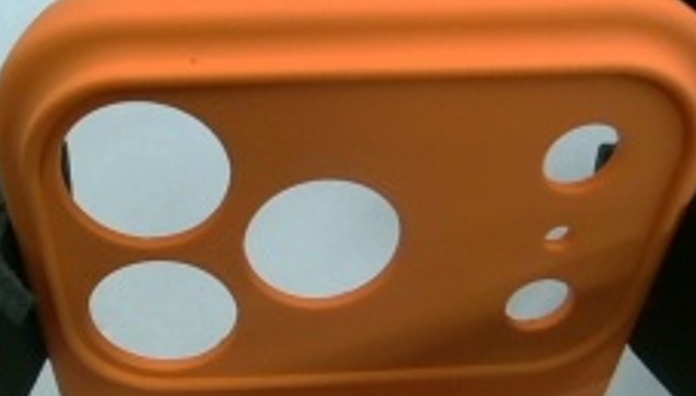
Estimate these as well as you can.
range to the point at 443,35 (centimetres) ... 6.6
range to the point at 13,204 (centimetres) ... 6.9
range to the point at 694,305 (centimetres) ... 8.6
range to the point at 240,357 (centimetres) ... 8.5
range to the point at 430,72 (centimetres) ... 6.7
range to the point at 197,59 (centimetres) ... 6.3
